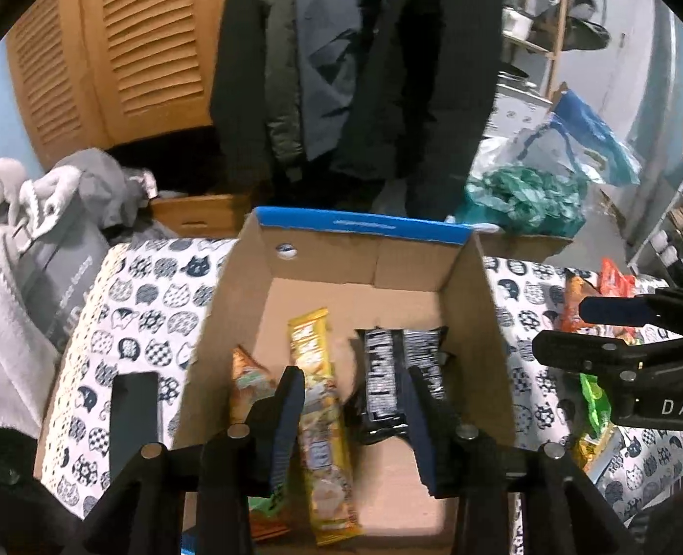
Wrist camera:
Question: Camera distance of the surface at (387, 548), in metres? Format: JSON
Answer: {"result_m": 0.182}

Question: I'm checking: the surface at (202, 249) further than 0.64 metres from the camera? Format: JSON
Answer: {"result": false}

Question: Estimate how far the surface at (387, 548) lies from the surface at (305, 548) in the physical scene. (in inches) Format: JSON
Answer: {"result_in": 2.9}

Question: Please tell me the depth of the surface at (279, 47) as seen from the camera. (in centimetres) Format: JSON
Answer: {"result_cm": 38.3}

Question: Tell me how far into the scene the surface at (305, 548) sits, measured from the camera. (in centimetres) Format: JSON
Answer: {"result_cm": 17.4}

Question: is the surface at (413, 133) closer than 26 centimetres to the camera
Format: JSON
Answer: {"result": false}

